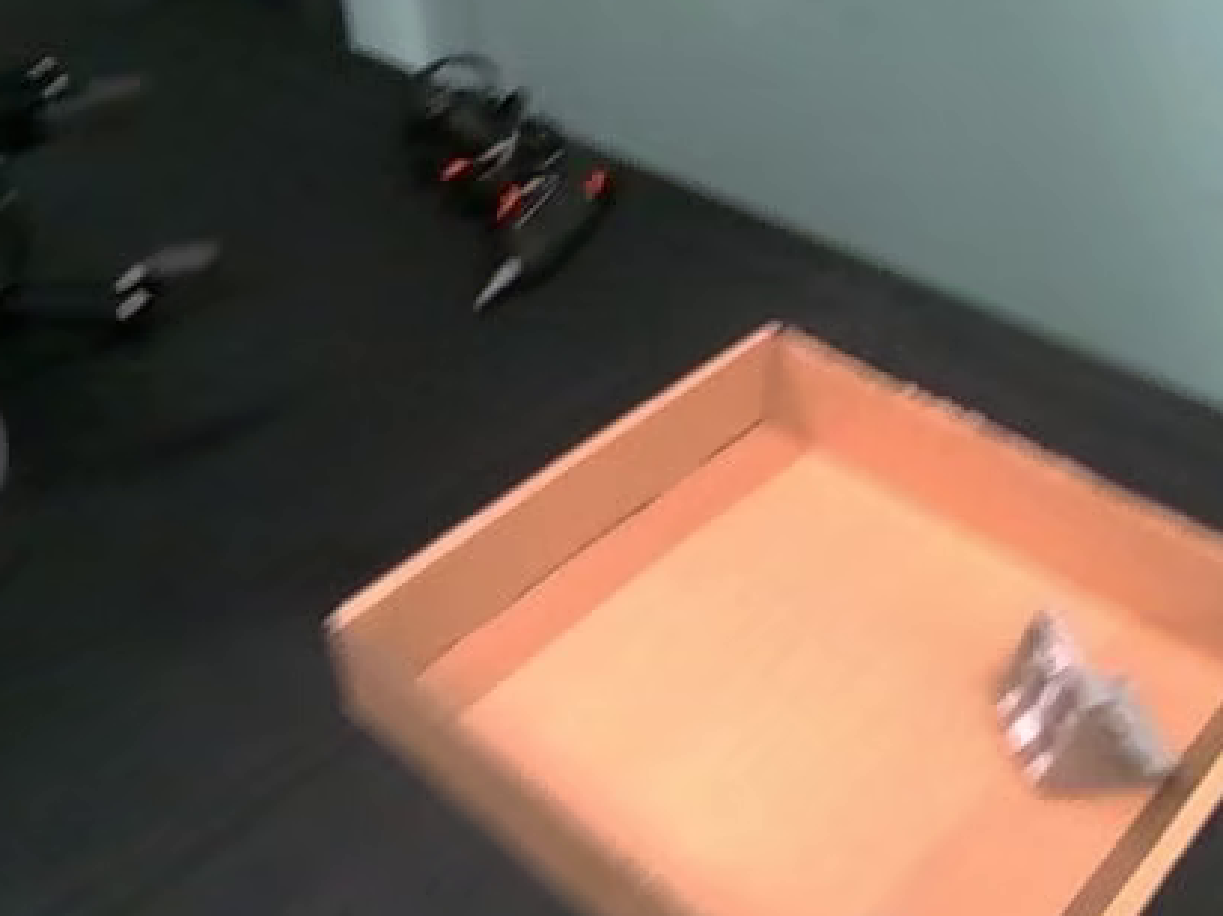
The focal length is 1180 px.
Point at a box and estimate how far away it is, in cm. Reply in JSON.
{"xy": [703, 664], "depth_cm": 36.0}
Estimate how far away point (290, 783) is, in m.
0.334
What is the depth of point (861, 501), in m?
0.414
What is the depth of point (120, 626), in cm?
37.9
